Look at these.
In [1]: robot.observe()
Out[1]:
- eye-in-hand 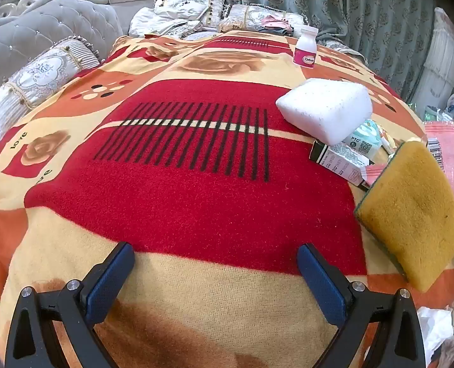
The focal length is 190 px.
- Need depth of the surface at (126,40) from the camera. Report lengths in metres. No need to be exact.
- 0.62 m
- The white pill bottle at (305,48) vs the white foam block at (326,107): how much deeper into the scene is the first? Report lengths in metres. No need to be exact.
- 0.20 m
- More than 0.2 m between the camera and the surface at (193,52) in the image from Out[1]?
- Yes
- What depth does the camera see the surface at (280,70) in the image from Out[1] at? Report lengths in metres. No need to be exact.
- 0.31 m
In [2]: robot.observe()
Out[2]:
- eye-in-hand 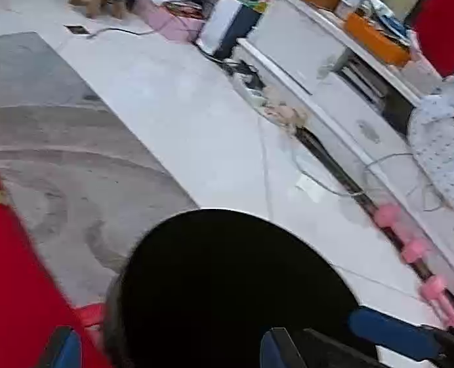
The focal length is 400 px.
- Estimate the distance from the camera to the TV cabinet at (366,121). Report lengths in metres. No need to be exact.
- 1.47 m
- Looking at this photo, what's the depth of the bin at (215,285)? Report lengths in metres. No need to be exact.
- 0.32 m
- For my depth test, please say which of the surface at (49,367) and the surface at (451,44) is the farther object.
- The surface at (451,44)
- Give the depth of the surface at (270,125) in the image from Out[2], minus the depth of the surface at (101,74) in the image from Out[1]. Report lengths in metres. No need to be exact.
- 1.15 m
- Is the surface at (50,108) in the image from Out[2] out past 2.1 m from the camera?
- No
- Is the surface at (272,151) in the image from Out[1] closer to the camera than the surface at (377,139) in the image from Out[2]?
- Yes
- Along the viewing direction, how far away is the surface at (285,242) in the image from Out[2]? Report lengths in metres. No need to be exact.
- 0.32 m
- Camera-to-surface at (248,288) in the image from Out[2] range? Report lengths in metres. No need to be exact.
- 0.33 m
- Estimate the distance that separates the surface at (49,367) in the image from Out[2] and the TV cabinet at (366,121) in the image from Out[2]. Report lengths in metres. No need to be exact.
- 1.53 m
